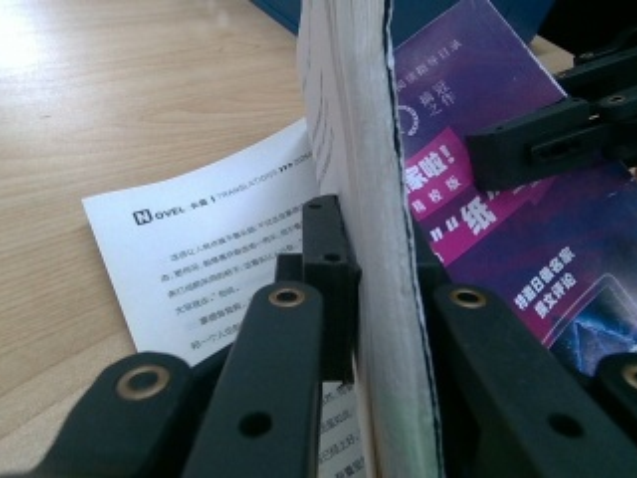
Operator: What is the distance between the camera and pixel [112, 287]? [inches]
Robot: 6.1
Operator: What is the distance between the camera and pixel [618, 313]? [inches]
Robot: 5.7
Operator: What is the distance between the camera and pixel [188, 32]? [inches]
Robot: 11.4
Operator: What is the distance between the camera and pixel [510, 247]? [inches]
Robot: 6.3
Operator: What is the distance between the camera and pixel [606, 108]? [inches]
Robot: 5.7
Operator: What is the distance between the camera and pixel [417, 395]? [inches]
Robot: 2.7
